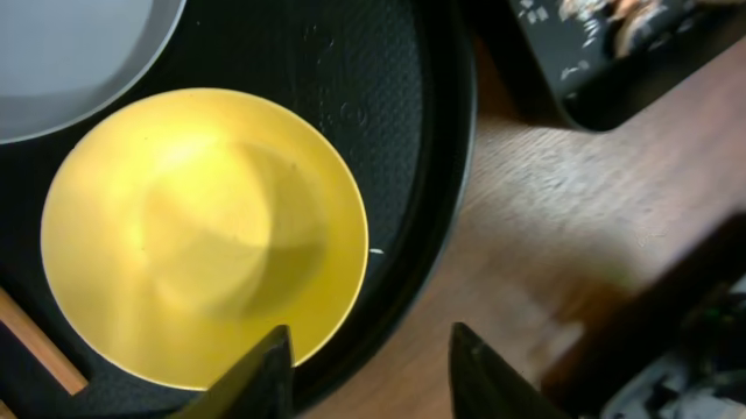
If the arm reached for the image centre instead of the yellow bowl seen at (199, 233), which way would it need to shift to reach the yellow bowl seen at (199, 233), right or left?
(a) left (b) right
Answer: a
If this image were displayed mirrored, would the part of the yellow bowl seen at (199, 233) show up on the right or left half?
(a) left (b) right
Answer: b
